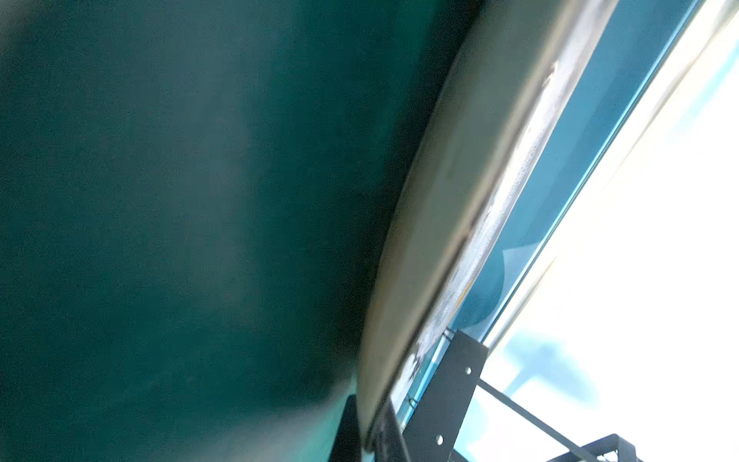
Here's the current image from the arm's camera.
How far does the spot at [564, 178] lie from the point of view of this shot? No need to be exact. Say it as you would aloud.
twenty-nine centimetres

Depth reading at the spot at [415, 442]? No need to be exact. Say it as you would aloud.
twenty-eight centimetres

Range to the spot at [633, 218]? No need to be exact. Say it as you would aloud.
twenty-nine centimetres

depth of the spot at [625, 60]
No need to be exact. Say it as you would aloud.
twenty-two centimetres

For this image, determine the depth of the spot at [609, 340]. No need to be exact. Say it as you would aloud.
thirty-seven centimetres

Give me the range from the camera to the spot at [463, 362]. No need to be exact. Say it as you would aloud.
thirty-six centimetres

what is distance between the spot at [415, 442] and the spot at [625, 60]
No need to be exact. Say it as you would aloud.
thirty-nine centimetres

